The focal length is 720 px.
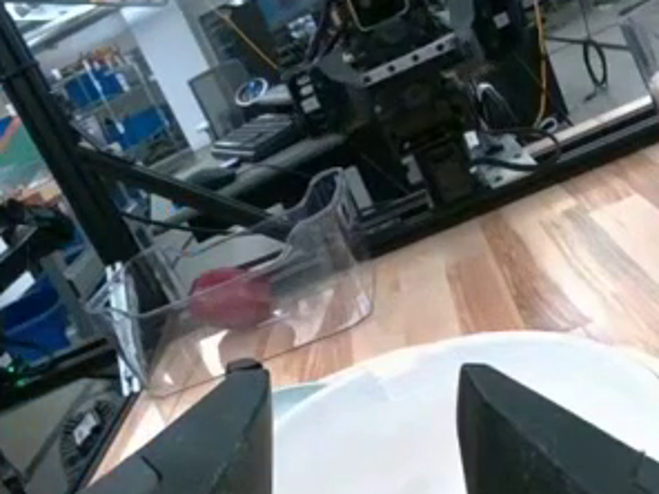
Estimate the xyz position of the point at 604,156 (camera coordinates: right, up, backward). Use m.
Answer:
(0.292, 0.095, -0.782)

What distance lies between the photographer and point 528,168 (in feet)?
2.61

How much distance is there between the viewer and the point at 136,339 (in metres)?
0.75

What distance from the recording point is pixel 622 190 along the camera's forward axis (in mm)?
689

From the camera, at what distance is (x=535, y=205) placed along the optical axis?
0.75 metres

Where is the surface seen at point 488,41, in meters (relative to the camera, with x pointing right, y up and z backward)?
(0.122, 0.158, -0.567)

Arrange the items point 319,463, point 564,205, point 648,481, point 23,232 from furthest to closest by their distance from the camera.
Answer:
point 23,232 → point 564,205 → point 319,463 → point 648,481

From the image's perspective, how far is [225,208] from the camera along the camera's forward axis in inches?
33.49

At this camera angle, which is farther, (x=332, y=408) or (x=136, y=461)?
(x=332, y=408)

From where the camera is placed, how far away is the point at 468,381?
0.324 ft

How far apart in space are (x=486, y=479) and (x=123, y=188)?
821mm

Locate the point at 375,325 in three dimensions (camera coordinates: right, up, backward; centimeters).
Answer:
(4.0, -7.0, -63.6)

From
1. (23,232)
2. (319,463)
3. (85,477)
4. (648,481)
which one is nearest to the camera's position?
(648,481)

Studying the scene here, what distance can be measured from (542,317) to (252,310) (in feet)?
0.94

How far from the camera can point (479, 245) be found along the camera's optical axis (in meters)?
0.72

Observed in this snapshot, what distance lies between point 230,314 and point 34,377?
15.20 inches

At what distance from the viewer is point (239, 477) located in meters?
0.07

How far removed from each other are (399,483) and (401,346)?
250 millimetres

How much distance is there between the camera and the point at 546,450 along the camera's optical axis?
7.6 centimetres

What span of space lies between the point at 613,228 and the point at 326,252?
0.813ft

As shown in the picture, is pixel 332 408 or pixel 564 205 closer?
pixel 332 408

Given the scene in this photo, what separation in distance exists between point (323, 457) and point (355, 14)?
0.41 metres

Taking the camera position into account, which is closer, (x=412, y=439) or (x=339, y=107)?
(x=412, y=439)
